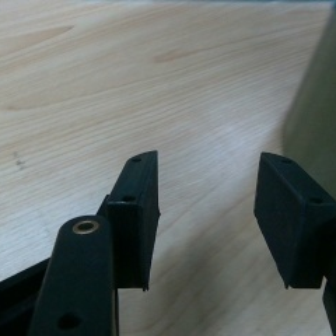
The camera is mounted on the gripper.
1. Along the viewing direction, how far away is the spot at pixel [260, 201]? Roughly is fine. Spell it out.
ten centimetres
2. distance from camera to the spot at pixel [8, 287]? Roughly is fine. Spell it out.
seven centimetres
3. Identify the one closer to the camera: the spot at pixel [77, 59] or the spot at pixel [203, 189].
the spot at pixel [203, 189]
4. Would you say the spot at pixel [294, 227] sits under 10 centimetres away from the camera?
yes
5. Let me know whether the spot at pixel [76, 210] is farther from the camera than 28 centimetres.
no
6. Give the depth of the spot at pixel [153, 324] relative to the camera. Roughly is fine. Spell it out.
twelve centimetres
